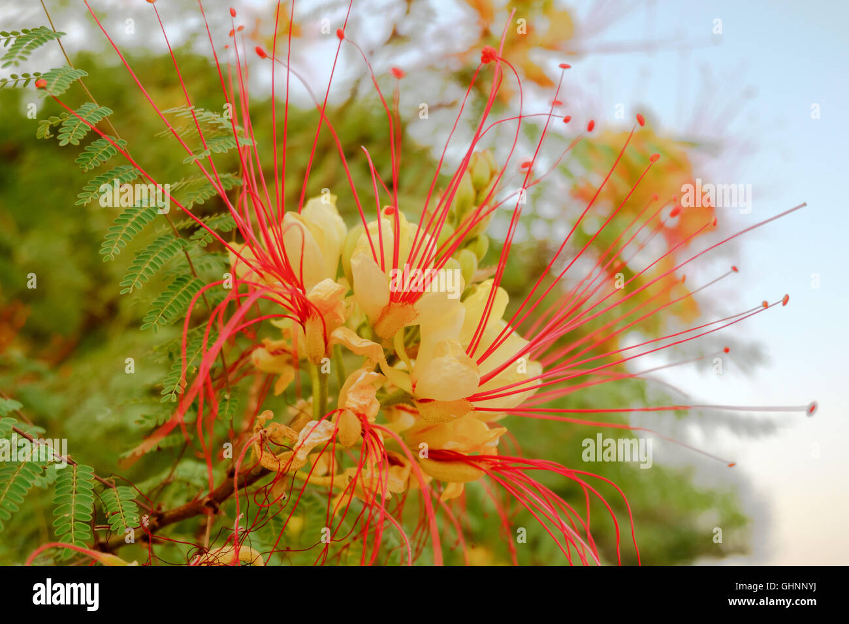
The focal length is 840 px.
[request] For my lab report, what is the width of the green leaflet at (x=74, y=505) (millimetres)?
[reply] 10 millimetres
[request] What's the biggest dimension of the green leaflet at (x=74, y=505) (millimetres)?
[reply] 22 millimetres
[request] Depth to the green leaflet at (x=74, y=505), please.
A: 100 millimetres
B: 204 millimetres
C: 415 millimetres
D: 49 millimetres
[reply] B
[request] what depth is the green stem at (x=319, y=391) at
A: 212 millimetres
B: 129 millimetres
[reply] A
